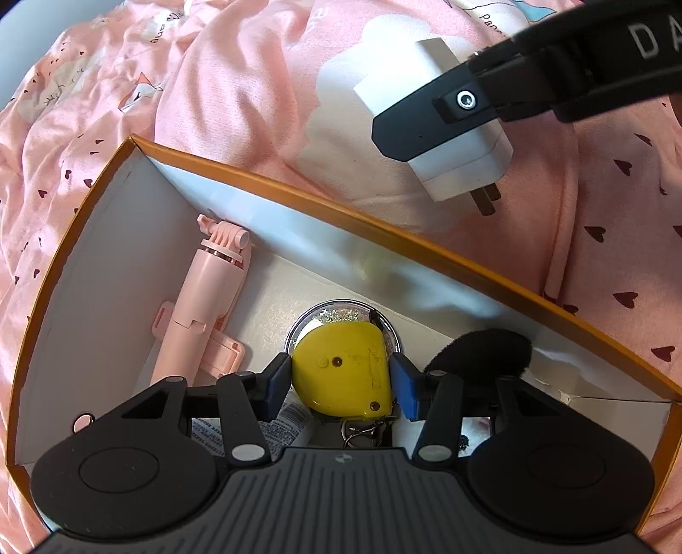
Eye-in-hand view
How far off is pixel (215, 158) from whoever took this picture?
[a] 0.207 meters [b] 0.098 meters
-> [a] 0.207 meters
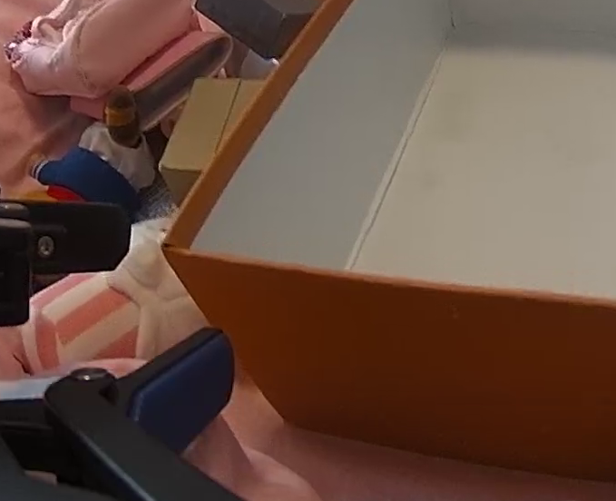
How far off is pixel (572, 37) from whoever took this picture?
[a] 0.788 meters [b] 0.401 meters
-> [b] 0.401 meters
